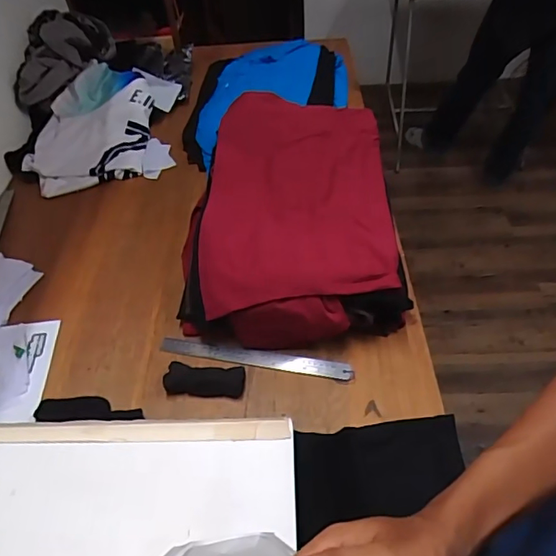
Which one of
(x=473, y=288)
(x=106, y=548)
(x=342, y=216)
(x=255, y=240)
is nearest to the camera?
(x=106, y=548)

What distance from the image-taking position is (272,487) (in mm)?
525

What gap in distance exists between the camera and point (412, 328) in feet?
2.761

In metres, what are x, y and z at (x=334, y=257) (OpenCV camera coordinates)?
(0.097, -0.035, 0.821)

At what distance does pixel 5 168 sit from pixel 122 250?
1.377 ft

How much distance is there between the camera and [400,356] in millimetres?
814

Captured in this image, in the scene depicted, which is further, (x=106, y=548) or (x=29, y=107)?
(x=29, y=107)

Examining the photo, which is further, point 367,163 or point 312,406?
point 367,163

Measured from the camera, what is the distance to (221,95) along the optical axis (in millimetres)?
1267

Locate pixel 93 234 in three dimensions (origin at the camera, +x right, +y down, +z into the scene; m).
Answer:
(-0.387, -0.093, 1.019)

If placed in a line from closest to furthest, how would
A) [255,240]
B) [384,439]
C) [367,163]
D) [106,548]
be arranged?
[106,548]
[384,439]
[255,240]
[367,163]

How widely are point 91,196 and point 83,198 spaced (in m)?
0.019

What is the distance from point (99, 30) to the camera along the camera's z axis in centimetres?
129.2

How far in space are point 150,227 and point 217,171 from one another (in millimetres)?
233

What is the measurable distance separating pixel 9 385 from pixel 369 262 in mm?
625

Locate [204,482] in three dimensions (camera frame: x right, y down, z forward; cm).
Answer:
(-7.9, 22.0, 53.0)

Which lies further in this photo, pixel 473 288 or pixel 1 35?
pixel 473 288

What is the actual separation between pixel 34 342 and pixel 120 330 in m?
0.147

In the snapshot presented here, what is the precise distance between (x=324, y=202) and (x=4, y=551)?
0.706 meters

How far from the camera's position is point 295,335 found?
0.775 meters

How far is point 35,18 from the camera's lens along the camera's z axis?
1225 mm

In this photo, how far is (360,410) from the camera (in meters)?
0.757

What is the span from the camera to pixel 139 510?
51.8 cm
